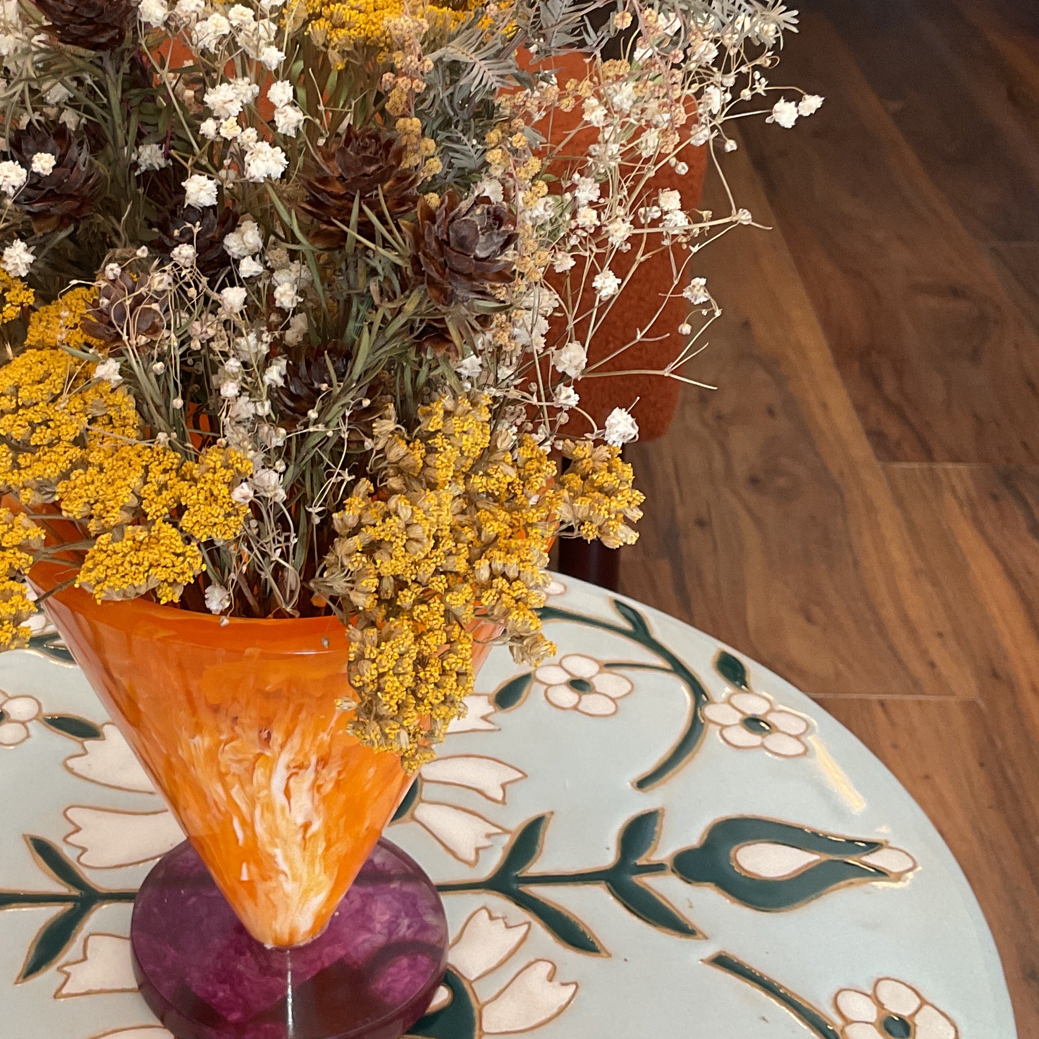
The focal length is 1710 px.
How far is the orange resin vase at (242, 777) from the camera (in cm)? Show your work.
Opposite edges: (52, 560), (297, 947)
True size ≈ 15.4 cm
Size in pixels = √((297 − 52)² + (947 − 560)²) = 458 px
Distance from the camera = focal length × true size / size in pixels = 1710 × 15.4 / 458 = 57.5 cm
